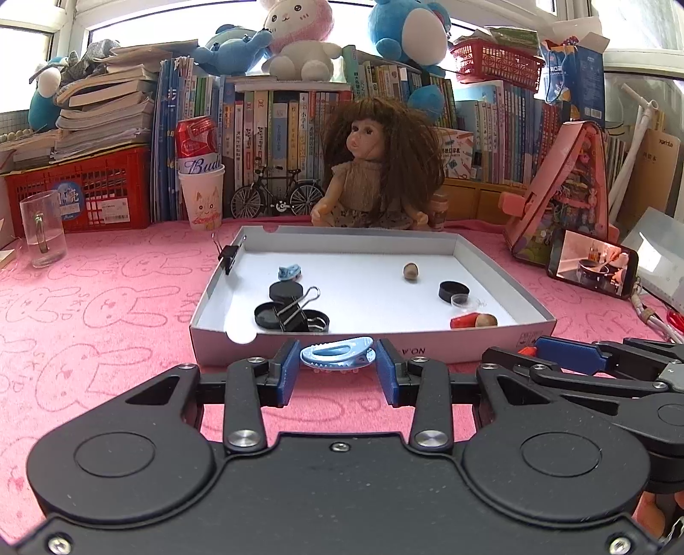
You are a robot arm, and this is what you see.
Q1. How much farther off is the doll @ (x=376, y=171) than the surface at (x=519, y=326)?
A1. 24.0 cm

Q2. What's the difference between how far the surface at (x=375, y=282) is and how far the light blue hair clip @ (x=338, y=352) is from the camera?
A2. 21.4 cm

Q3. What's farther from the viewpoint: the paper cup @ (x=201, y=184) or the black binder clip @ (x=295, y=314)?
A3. The paper cup

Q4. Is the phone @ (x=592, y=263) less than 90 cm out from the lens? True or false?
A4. True

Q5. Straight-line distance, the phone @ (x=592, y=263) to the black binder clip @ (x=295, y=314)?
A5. 44.0 cm

